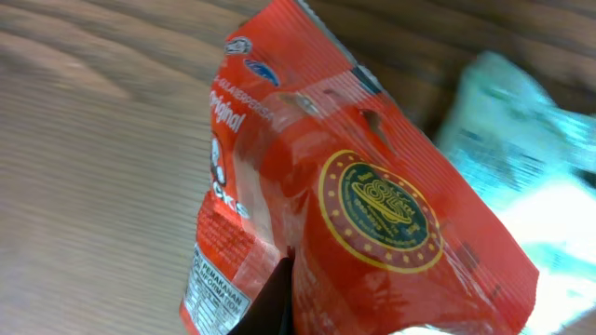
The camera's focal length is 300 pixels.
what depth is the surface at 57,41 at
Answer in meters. 0.123 meters
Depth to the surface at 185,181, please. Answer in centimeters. 13.6 centimeters
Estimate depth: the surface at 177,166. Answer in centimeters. 13.4 centimeters
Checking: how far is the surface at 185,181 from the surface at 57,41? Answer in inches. 3.0 inches
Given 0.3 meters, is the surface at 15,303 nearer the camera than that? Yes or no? Yes
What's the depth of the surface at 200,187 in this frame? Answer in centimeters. 13.6 centimeters
